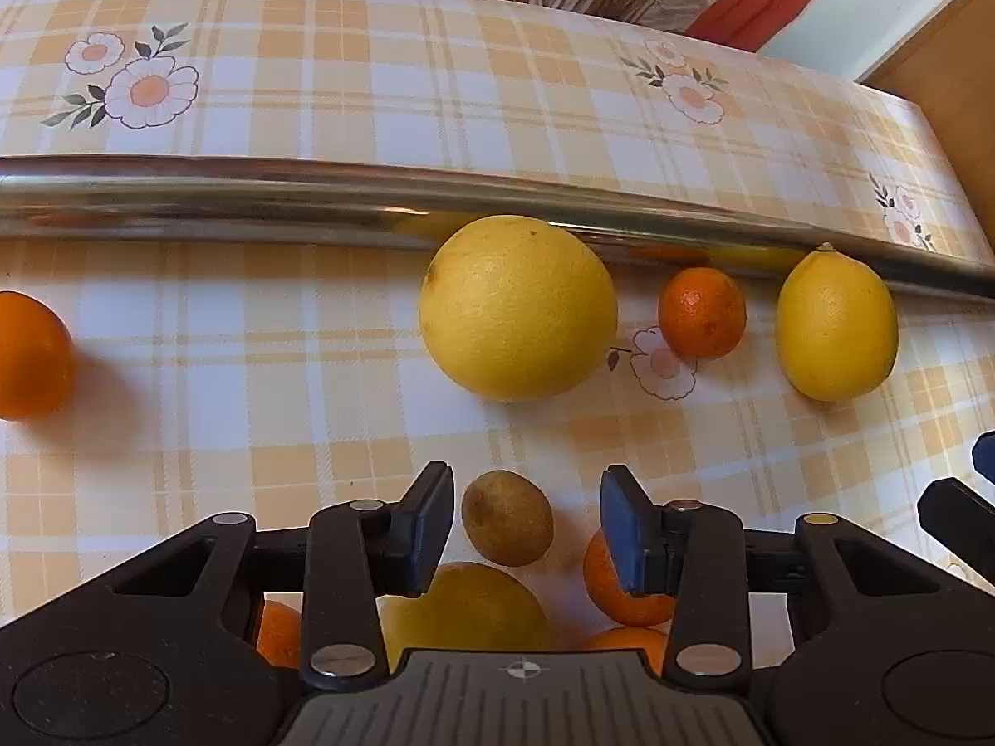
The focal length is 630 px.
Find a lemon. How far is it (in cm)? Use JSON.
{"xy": [516, 310], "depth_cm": 16.3}
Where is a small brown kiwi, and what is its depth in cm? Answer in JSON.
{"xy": [506, 513], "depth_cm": 17.3}
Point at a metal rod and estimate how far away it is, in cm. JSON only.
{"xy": [114, 197], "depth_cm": 15.2}
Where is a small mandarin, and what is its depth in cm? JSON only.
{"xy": [12, 355], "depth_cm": 12.1}
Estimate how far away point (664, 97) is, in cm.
30.5
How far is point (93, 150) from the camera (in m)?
0.177
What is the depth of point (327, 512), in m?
0.098
